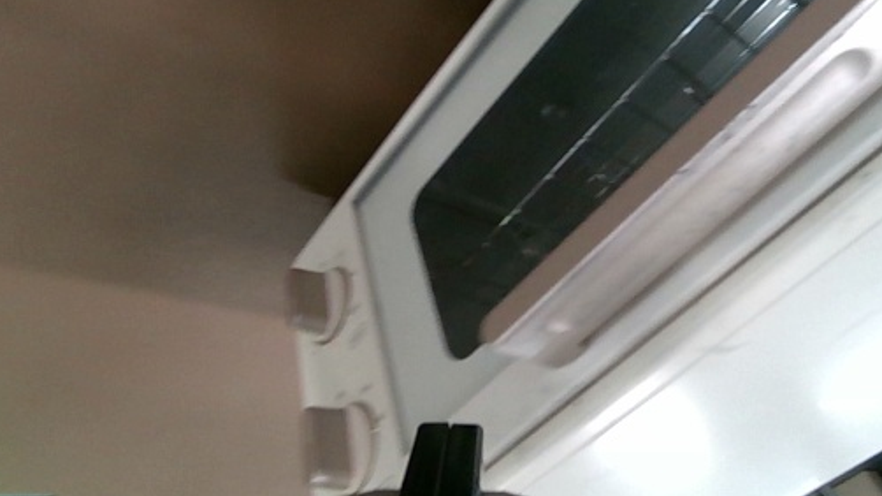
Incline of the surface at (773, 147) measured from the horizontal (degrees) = 9
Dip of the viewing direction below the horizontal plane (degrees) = 39
